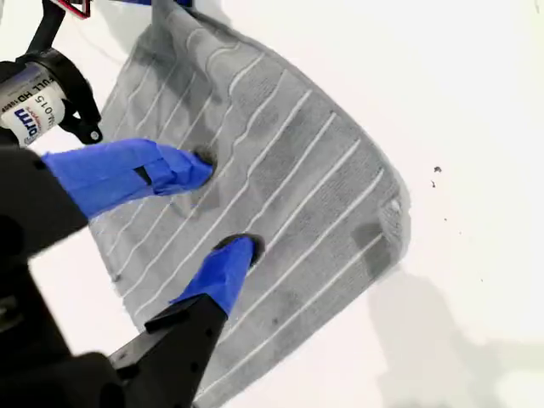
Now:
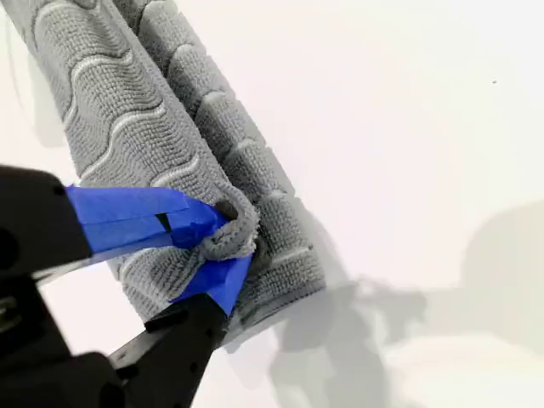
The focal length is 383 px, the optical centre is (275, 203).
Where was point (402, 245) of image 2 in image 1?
[343, 329]
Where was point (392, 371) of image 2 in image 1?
out of view
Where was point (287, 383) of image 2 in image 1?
out of view
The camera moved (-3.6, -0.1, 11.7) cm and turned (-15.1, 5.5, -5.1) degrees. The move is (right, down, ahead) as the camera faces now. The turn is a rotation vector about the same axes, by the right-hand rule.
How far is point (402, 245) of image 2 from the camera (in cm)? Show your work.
Same point in image 1: (343, 329)
Lens distortion: small
Corrected for the turn = (343, 329) rotated by (15.1, -5.5, 5.1) degrees = (297, 227)
Parallax in x = 297 - 402 = -105 px
Pixels from centre = 297 - 275 = 22 px
Depth = (focal length * move right - pixels from centre * move ahead) / parallax = (383 * (-3.6) - 22 * 11.7) / (-105) = (-1378.8 - 257.4) / (-105) = -1636.2 / (-105) = 15.6 cm
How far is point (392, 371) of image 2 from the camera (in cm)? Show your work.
Same point in image 1: out of view, so can't triangulate
Estimated depth: about 16.6 cm
